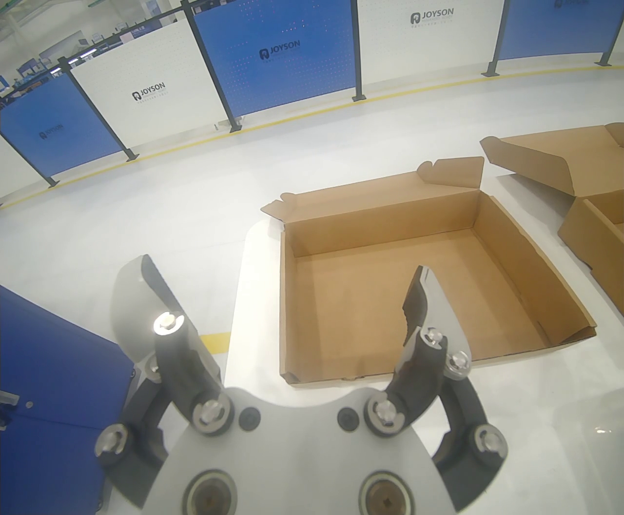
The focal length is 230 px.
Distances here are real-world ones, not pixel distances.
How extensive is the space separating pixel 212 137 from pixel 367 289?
10.287ft

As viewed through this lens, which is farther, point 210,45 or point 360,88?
point 360,88

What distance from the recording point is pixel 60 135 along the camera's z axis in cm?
269.2

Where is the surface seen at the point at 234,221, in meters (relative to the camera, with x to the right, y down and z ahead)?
(-0.496, -0.266, 1.699)

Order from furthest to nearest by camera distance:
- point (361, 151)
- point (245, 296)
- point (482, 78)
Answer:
point (482, 78)
point (361, 151)
point (245, 296)

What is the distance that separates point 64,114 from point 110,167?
2.421ft

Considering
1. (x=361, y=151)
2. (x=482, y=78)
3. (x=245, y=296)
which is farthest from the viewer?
(x=482, y=78)

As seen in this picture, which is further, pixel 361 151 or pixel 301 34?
pixel 301 34

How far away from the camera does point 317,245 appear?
39.9 cm

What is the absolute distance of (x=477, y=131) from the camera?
5.802 feet

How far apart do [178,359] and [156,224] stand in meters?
2.183

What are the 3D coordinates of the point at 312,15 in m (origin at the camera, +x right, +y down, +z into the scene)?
(0.091, -2.236, 2.021)

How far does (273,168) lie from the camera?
2.032 m

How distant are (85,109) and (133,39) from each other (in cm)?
107.1

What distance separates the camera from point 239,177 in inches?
81.58

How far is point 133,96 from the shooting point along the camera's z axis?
246.2 centimetres

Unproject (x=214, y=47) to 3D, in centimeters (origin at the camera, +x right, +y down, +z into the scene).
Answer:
(-86.4, -207.3, 217.6)

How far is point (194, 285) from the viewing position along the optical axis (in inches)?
55.34

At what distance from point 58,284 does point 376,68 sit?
3.553 meters

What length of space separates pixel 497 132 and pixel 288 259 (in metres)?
2.268

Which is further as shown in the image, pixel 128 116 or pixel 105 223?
pixel 128 116

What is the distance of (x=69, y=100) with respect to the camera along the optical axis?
2395 millimetres

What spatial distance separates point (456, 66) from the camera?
94.54 inches
